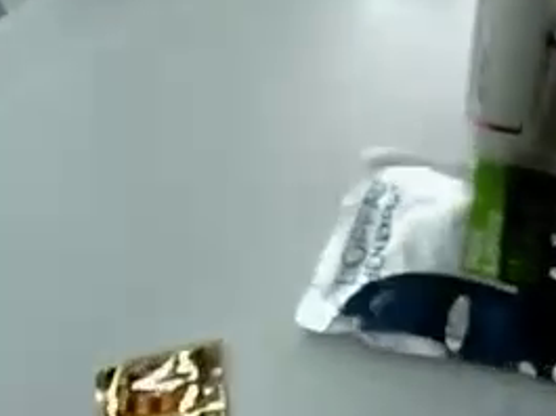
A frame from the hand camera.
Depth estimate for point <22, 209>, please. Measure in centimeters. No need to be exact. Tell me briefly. 29 cm from the camera.
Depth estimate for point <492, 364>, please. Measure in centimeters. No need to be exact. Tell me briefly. 15 cm from the camera.
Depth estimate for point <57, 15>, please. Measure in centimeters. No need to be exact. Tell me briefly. 65 cm from the camera.
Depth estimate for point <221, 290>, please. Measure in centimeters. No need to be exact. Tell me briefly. 21 cm from the camera.
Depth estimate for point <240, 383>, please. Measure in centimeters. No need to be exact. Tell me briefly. 17 cm from the camera.
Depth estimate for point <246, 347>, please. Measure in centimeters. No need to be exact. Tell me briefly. 18 cm from the camera.
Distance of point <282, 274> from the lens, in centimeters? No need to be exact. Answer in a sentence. I'd say 20 cm.
